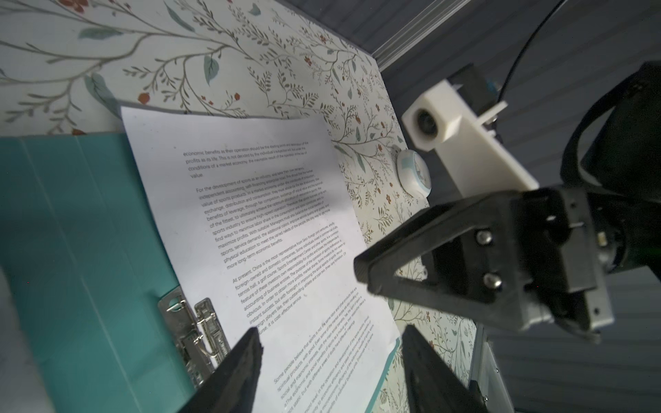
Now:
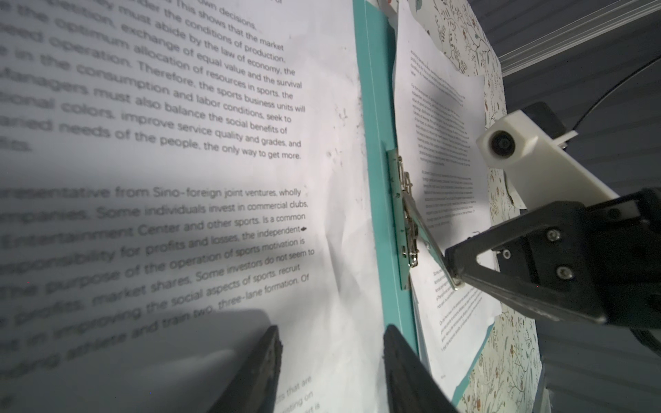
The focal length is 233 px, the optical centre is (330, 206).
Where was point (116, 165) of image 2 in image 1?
out of view
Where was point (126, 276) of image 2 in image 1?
out of view
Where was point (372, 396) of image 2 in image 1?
out of view
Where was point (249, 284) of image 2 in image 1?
out of view
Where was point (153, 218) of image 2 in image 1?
out of view
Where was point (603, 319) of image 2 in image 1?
moved
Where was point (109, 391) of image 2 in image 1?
out of view
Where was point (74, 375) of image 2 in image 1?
out of view
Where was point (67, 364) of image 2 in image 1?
out of view
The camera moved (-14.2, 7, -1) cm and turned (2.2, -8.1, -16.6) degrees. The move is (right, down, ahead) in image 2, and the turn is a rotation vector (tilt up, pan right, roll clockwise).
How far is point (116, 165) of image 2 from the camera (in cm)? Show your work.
Same point in image 1: out of view, so can't triangulate
Depth ≈ 6.9 cm
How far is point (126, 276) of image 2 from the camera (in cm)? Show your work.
Same point in image 1: out of view, so can't triangulate
Depth ≈ 6.8 cm
